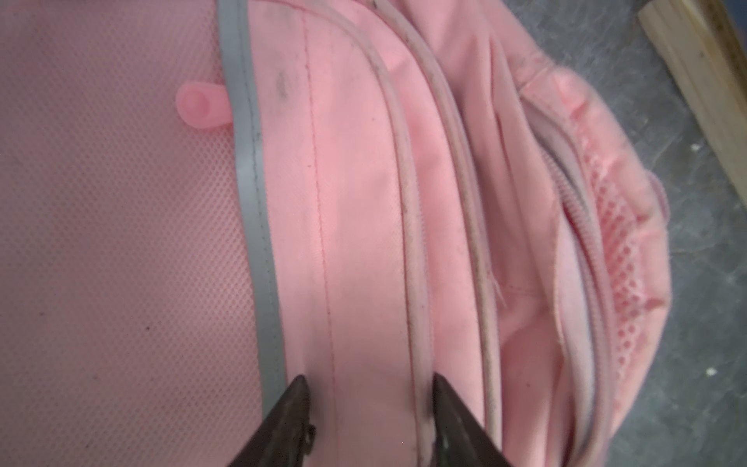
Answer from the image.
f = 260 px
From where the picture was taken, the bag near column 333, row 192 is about 0.092 m away.
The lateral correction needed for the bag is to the left.
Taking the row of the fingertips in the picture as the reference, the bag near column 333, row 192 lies above it.
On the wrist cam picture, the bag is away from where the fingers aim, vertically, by 0.060 m up.
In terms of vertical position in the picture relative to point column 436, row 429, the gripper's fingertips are further up.
